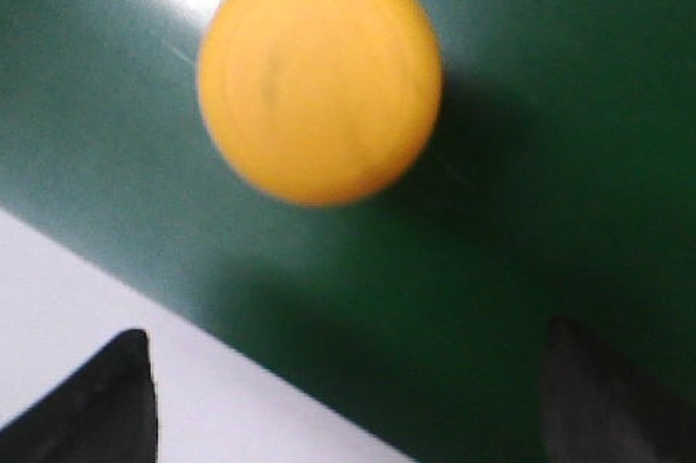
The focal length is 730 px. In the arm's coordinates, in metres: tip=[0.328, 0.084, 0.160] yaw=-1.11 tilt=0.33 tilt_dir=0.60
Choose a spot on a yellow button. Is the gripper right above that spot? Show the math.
Yellow button: at (321, 75)
Spot straight below the gripper: (374, 294)
Offset right in the picture ≈ -0.005 m
Offset up in the picture ≈ 0.048 m
Picture right, in the arm's axes = (cos(yaw), sin(yaw)) = (cos(-1.11), sin(-1.11)) = (0.445, -0.896)
Picture up, in the arm's axes = (-sin(yaw), cos(yaw)) = (0.896, 0.445)
Move = offset right · picture right + offset up · picture up = -0.005 · (0.445, -0.896) + 0.048 · (0.896, 0.445) = (0.041, 0.026) m
Goal = tip + move = (0.328, 0.084) + (0.041, 0.026) = (0.369, 0.110) m
Distance to move = √(0.041² + 0.026²) = 0.049 m
Lined up (within 0.02 m)? 0.049 ≥ 0.02, so no
